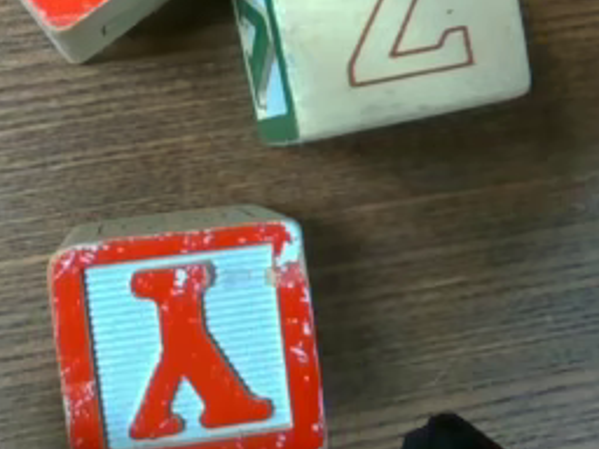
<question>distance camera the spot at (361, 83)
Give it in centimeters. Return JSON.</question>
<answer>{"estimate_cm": 9.1}</answer>
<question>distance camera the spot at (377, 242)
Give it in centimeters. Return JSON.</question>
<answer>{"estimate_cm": 12.4}</answer>
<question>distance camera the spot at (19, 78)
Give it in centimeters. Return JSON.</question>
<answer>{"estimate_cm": 11.0}</answer>
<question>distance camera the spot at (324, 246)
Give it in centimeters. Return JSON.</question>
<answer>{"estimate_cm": 12.2}</answer>
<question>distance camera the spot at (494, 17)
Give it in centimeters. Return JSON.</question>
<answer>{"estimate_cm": 9.4}</answer>
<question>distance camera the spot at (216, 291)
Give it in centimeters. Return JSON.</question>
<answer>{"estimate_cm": 8.8}</answer>
